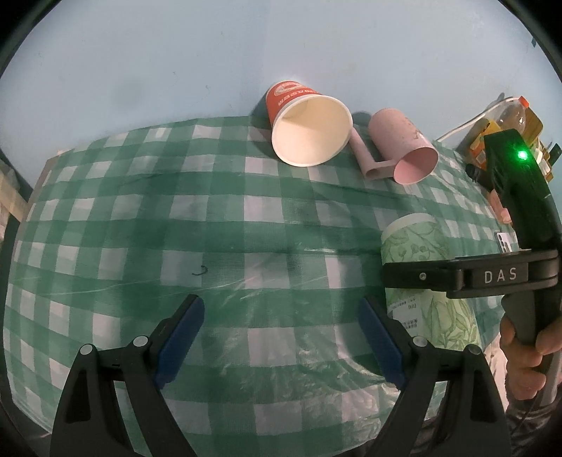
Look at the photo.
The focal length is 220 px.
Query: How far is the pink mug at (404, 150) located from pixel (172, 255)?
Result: My estimate is 10.5 in.
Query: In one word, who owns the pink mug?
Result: Unknown
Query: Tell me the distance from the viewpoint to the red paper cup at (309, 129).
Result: The depth is 9.8 in.
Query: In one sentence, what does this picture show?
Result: A gripper with two dark jaws is over a table with a green checked cloth, where a paper cup and a pink mug lie on their sides near a green patterned cylinder, and a hand holds a black device at the right.
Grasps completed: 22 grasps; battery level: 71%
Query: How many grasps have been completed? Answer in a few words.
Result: 22 grasps
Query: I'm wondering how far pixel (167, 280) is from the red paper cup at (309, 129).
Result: Around 9.2 in, point to point.
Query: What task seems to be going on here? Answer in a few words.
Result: Handling a green patterned cylinder
